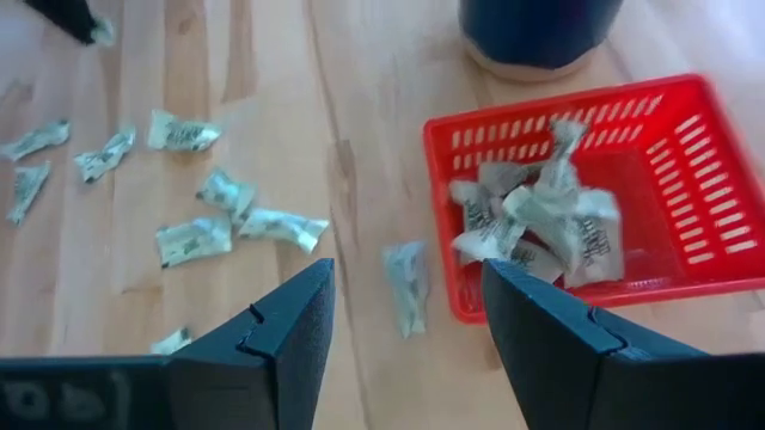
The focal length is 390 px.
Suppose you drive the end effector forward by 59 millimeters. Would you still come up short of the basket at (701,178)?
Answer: Yep.
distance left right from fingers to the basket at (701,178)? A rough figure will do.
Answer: Right by 163 millimeters.
